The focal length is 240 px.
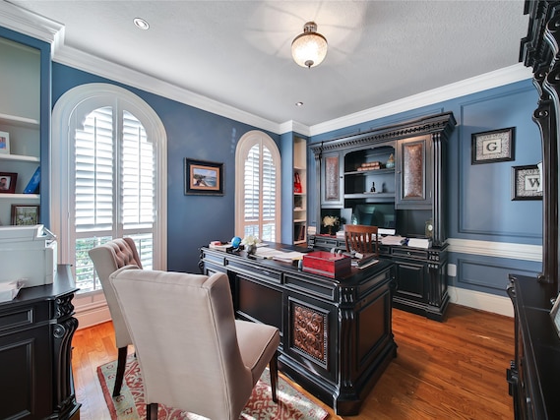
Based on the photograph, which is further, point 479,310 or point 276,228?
point 276,228

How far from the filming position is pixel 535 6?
115 cm

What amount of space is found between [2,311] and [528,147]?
15.2 feet

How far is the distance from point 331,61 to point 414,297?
118 inches

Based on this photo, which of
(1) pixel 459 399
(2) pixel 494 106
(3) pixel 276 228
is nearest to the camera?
(1) pixel 459 399

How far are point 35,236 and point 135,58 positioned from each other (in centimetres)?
224

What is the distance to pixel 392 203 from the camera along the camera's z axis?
366 cm

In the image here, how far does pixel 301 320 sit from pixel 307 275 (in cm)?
36

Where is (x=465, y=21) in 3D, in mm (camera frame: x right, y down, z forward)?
(1592, -1624, 2030)

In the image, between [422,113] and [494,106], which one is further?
[422,113]

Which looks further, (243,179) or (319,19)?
(243,179)

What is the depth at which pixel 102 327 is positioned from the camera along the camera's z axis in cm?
266

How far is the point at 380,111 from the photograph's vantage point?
3.88 metres

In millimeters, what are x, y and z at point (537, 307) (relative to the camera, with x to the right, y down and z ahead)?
(1104, 417, 1006)

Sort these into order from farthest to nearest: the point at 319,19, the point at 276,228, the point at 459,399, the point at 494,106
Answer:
1. the point at 276,228
2. the point at 494,106
3. the point at 319,19
4. the point at 459,399

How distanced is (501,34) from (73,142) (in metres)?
4.34

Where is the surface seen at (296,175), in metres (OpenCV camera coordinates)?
(0.36, -0.72, 5.02)

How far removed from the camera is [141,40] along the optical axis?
235 cm

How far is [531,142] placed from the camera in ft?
8.80

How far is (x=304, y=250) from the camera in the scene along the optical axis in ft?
7.87

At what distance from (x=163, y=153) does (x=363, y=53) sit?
105 inches

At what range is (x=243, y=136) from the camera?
4.17 m

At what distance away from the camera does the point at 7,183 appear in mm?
2143
